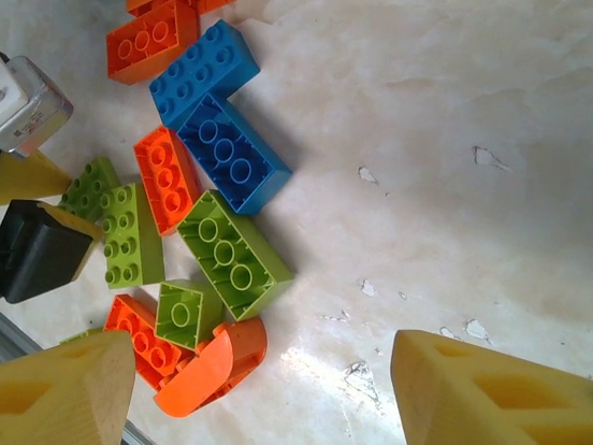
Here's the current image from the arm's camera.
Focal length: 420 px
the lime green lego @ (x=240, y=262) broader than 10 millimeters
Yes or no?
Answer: Yes.
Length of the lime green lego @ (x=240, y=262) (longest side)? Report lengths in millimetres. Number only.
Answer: 65
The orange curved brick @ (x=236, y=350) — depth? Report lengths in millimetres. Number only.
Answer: 203
